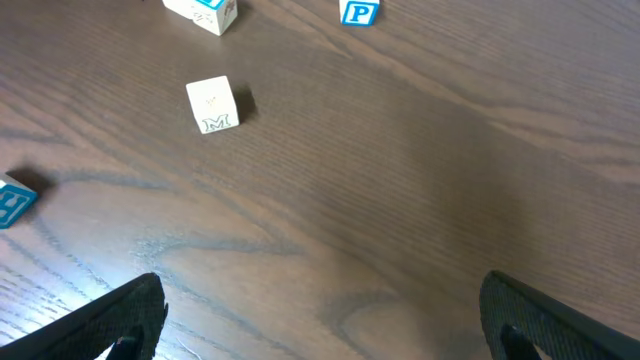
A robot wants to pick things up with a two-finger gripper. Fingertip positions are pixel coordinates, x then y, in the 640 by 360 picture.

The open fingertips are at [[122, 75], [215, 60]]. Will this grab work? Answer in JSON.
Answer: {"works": false, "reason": "misses"}

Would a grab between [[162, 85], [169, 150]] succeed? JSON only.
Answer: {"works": false, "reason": "misses"}

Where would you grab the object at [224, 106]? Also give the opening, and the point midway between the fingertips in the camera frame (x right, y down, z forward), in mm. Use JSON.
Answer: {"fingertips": [[182, 118], [248, 104]], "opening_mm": 53, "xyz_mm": [-81, -54, 259]}

